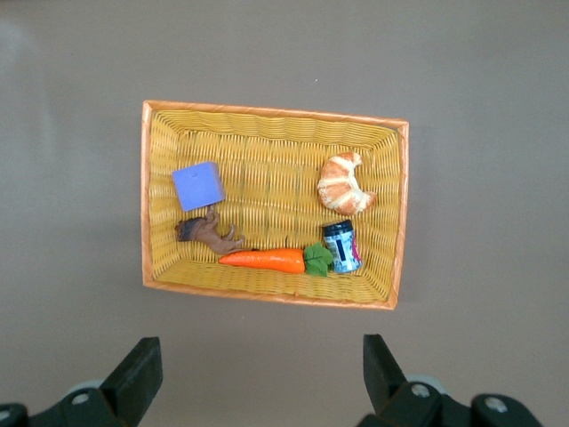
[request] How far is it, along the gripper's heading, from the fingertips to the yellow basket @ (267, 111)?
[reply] 13.9 in
